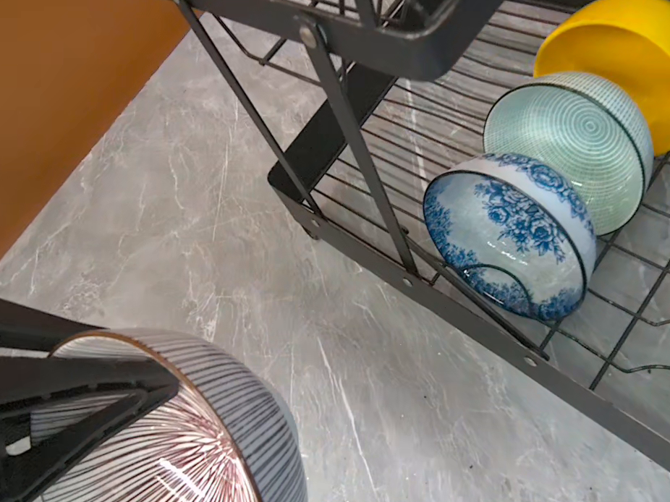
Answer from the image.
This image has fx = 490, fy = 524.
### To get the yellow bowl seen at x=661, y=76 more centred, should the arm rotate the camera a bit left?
no

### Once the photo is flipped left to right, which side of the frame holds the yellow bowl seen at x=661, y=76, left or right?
left

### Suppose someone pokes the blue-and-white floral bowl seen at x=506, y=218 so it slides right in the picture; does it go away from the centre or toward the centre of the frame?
away from the centre

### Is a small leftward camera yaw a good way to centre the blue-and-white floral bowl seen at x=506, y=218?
no

